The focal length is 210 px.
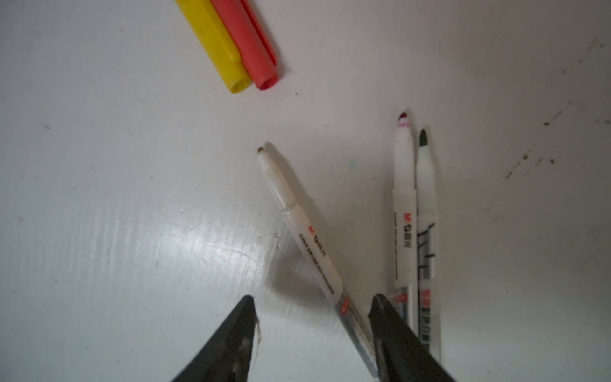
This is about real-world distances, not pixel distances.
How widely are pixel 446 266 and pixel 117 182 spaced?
165 mm

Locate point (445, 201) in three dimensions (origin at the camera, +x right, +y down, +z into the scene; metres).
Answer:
(0.063, 0.007, 0.103)

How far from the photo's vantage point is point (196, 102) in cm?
9.7

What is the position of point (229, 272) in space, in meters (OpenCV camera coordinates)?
(-0.042, 0.041, 0.108)

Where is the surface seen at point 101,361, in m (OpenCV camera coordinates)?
(-0.114, 0.088, 0.115)

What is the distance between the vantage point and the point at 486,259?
0.348ft

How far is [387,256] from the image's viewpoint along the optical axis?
4.20 inches

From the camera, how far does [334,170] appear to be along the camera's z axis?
101 millimetres

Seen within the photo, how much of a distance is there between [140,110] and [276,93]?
0.063 metres

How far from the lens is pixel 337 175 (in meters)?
0.101

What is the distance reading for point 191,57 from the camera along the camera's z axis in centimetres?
9.5

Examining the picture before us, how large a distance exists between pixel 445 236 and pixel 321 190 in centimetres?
6.4

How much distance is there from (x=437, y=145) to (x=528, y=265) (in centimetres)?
7.4

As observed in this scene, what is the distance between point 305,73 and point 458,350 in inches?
5.97

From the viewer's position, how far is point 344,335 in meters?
0.112

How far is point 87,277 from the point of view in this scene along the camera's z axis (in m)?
0.109

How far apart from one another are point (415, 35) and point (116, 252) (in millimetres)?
171

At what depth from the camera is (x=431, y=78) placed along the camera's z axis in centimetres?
9.6
